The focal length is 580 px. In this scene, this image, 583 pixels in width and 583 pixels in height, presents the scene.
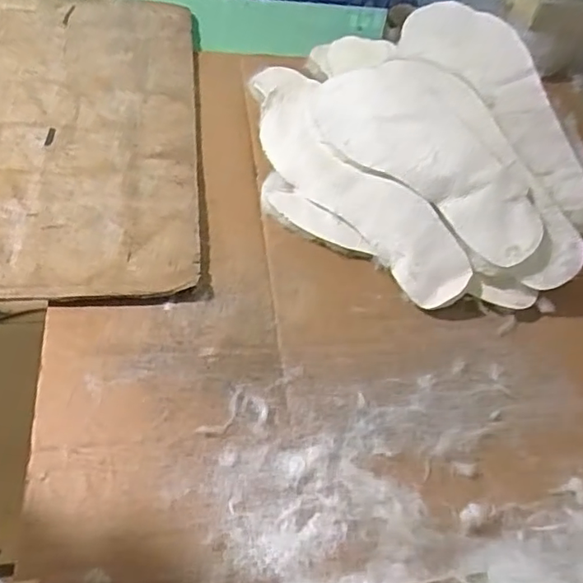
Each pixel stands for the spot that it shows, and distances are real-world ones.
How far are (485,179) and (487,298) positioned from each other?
0.106 metres

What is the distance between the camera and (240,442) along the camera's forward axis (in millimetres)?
429

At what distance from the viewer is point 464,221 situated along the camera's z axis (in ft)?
1.700

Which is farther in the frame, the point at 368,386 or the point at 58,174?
the point at 58,174

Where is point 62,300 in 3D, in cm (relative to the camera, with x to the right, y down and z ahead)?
(-18.8, 0.7, 47.4)

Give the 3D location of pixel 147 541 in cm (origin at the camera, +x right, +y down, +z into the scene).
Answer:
(-9.5, 16.5, 38.2)

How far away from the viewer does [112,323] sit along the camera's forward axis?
0.479m

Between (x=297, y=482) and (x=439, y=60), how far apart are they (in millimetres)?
410

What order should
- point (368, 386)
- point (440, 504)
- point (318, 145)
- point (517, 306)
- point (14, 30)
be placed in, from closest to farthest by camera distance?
point (440, 504)
point (368, 386)
point (517, 306)
point (318, 145)
point (14, 30)

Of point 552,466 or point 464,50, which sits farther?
point 464,50

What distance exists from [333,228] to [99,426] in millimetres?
273

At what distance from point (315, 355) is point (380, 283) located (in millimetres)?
96

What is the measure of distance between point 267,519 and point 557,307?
1.077 ft

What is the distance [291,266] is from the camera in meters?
0.534

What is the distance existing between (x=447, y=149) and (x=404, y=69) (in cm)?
9.7

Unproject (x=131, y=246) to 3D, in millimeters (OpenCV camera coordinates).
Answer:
(-141, -40, 511)

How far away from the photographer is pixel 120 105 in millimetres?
622

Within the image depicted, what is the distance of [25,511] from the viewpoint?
1.291 feet

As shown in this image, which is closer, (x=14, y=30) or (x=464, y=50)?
(x=464, y=50)

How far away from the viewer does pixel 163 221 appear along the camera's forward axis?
53.3cm

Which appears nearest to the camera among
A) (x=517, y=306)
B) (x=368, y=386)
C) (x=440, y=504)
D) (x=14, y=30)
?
(x=440, y=504)

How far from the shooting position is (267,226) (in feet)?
1.842

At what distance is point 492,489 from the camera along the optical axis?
1.411ft
